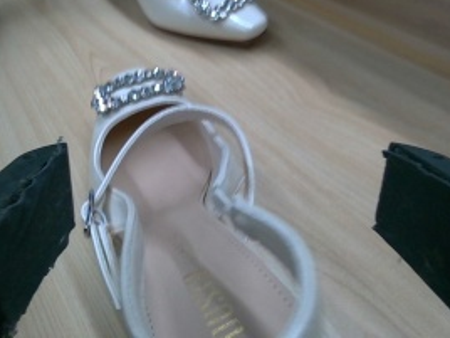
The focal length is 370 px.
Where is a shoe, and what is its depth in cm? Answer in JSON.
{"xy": [207, 263], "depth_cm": 18.3}
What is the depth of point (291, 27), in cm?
34.1
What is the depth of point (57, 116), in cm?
27.4
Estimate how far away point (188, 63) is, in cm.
31.2
